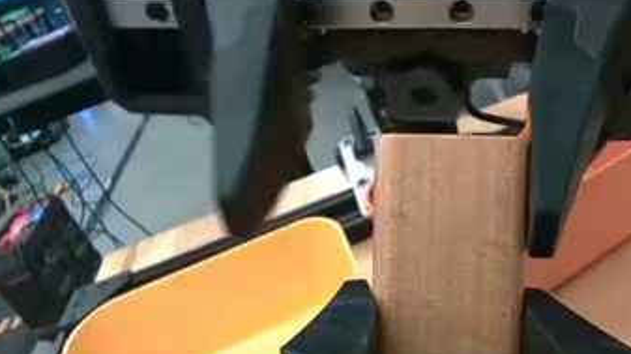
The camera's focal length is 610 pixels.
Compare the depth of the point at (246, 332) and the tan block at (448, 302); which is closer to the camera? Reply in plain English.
For the point at (246, 332) versus the tan block at (448, 302), closer to the camera is the tan block at (448, 302).
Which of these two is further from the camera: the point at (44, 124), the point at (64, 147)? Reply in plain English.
Given the point at (44, 124) and the point at (64, 147), the farther one from the lens is the point at (64, 147).
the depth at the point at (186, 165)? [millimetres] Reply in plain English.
The estimated depth of the point at (186, 165) from the camera is 3434 millimetres.
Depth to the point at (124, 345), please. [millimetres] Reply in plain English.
The estimated depth of the point at (124, 345) from the camera is 466 millimetres.
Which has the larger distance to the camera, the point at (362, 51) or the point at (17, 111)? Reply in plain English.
Between the point at (362, 51) and the point at (17, 111), the object deeper in the scene is the point at (17, 111).
